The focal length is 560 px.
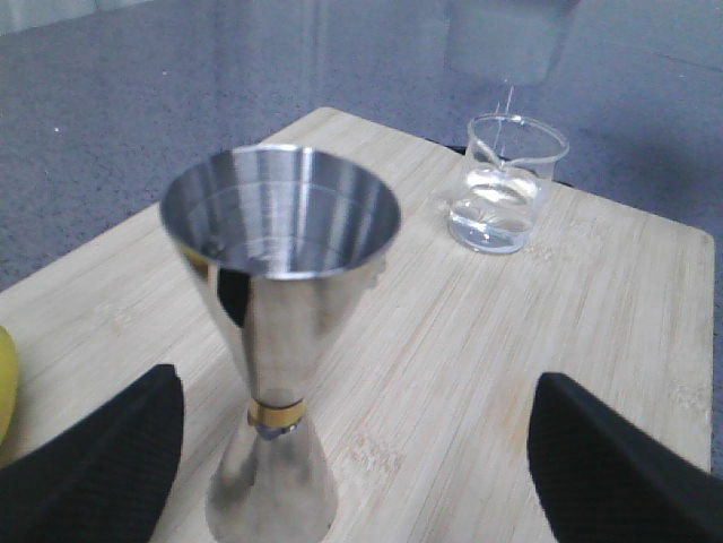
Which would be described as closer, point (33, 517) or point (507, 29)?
point (33, 517)

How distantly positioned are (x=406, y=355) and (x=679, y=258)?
0.182m

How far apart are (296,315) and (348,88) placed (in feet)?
1.410

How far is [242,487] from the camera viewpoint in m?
0.157

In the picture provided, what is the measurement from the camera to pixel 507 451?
0.666ft

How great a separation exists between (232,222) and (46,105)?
367 millimetres

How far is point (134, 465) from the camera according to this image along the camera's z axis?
0.088m

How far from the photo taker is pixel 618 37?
74.9cm

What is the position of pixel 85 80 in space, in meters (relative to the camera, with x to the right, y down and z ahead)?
(-0.222, -0.135, 0.452)

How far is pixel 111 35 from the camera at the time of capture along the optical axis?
53.7 centimetres

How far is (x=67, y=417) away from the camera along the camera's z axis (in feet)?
0.643

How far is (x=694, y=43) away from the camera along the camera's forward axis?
76.8cm

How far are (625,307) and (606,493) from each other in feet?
0.700

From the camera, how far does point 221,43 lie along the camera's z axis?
558mm

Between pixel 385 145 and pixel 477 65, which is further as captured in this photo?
pixel 477 65

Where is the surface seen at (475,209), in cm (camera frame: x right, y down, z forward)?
(5.9, -2.0, 28.9)

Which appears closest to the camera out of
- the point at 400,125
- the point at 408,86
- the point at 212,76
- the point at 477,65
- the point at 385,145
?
the point at 385,145

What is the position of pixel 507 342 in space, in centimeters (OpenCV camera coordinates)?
(6.5, 4.1, 24.7)

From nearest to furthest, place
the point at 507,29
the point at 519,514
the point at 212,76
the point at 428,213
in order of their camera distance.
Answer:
the point at 519,514 < the point at 428,213 < the point at 212,76 < the point at 507,29

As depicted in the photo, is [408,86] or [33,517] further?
[408,86]

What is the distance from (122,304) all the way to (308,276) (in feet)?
0.572

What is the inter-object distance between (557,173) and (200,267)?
373 millimetres

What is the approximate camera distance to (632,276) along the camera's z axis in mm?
297
